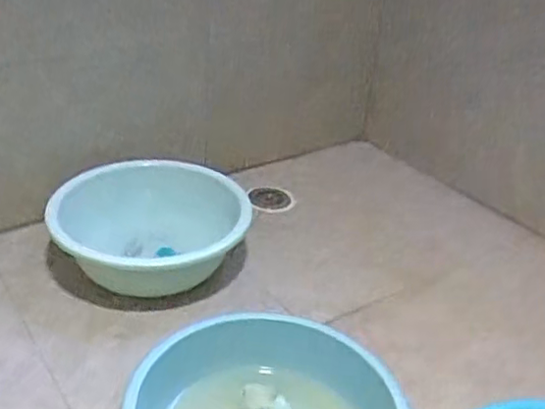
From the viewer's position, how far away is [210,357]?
2.724ft

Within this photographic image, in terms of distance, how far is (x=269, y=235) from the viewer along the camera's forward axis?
47.10 inches

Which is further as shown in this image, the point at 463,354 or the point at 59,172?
the point at 59,172

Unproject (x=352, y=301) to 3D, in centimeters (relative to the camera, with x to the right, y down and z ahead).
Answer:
(13.6, 16.6, 109.7)

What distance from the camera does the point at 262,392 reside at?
84.1 centimetres

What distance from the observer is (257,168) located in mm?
1416

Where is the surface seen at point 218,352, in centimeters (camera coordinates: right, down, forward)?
(-7.1, 19.4, 83.3)

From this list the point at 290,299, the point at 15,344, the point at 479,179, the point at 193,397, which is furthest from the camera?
the point at 479,179

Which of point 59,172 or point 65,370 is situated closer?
point 65,370

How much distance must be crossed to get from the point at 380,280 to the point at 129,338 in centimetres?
44.5

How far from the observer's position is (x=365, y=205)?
131.9 cm

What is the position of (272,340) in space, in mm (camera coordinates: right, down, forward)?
(0, 180, 844)

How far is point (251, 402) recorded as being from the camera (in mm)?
837

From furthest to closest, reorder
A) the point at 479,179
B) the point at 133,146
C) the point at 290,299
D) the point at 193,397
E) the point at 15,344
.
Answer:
the point at 133,146 → the point at 479,179 → the point at 290,299 → the point at 15,344 → the point at 193,397

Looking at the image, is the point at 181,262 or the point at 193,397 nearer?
the point at 193,397

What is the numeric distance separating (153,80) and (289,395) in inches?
22.81

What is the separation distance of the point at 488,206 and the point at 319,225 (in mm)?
337

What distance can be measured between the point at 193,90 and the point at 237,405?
0.55m

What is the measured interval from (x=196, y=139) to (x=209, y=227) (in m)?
0.25

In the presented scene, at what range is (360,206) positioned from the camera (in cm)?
132.1

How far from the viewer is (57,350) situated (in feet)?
2.99

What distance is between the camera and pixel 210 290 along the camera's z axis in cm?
106.1

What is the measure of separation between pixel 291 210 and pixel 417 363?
1.364 feet
